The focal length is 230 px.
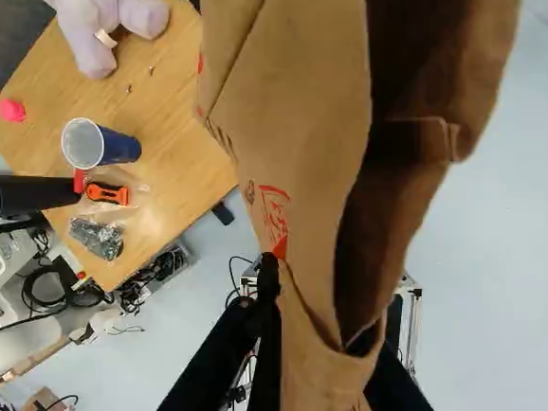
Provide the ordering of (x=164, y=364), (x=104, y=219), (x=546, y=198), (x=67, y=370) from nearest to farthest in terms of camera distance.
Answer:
(x=104, y=219) < (x=546, y=198) < (x=164, y=364) < (x=67, y=370)

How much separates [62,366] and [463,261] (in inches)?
112.19

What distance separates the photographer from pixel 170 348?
5.048 feet

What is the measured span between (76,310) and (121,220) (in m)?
0.623

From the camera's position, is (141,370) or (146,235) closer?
(146,235)

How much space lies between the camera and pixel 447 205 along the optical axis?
1040 millimetres

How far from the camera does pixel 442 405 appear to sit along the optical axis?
3.848ft

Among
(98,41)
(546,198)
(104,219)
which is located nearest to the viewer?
(98,41)

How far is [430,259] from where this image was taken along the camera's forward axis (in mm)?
1091

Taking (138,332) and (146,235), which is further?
(138,332)

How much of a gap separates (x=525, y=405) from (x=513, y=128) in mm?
1529

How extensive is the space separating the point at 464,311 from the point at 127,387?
226.5cm

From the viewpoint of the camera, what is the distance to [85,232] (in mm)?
636

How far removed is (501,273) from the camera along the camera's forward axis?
1.021 meters

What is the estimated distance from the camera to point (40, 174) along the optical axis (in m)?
0.652

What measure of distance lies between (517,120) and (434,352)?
1243 mm

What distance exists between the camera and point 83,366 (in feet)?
5.742

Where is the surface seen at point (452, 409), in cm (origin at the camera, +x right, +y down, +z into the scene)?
(102.1, 117.4, 116.2)

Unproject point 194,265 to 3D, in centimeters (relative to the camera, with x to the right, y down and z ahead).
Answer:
(-46.9, 36.2, 140.3)

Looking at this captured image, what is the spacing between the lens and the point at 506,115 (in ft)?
3.047

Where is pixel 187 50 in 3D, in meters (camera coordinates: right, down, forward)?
(-0.190, -0.342, 0.518)

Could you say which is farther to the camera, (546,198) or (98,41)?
(546,198)

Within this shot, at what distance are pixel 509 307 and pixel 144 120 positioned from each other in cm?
174.4
